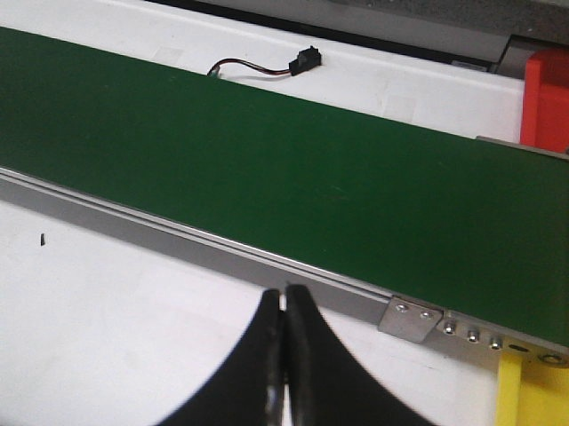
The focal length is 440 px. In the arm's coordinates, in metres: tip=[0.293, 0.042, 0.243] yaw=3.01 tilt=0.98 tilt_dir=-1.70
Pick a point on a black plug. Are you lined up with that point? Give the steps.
Black plug: pixel (308, 58)
Where the gripper would land if lowered straight down: (296, 425)
Gap right in the picture: about 0.025 m
Gap up in the picture: about 0.383 m
Picture right, in the arm's axes = (cos(yaw), sin(yaw)) = (cos(3.01), sin(3.01)) = (-0.991, 0.131)
Picture up, in the arm's axes = (-sin(yaw), cos(yaw)) = (-0.131, -0.991)
Move = gap right * picture right + gap up * picture up = 0.025 * (-0.991, 0.131) + 0.383 * (-0.131, -0.991) = (-0.075, -0.376) m
Goal = tip + move = (0.293, 0.042) + (-0.075, -0.376) = (0.218, -0.334) m
Distance to move = sqrt((-0.075)^2 + (-0.376)^2) = 0.383 m
Lined up (within 0.02 m)? 0.383 >= 0.02, so no
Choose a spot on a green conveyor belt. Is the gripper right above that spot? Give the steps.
Green conveyor belt: pixel (449, 221)
Where the gripper would land if lowered straight down: (296, 425)
Gap right in the picture: about 0.113 m
Gap up in the picture: about 0.129 m
Picture right, in the arm's axes = (cos(yaw), sin(yaw)) = (cos(3.01), sin(3.01)) = (-0.991, 0.131)
Picture up, in the arm's axes = (-sin(yaw), cos(yaw)) = (-0.131, -0.991)
Move = gap right * picture right + gap up * picture up = 0.113 * (-0.991, 0.131) + 0.129 * (-0.131, -0.991) = (-0.129, -0.113) m
Goal = tip + move = (0.293, 0.042) + (-0.129, -0.113) = (0.164, -0.071) m
Distance to move = sqrt((-0.129)^2 + (-0.113)^2) = 0.171 m
Lined up (within 0.02 m)? 0.171 >= 0.02, so no
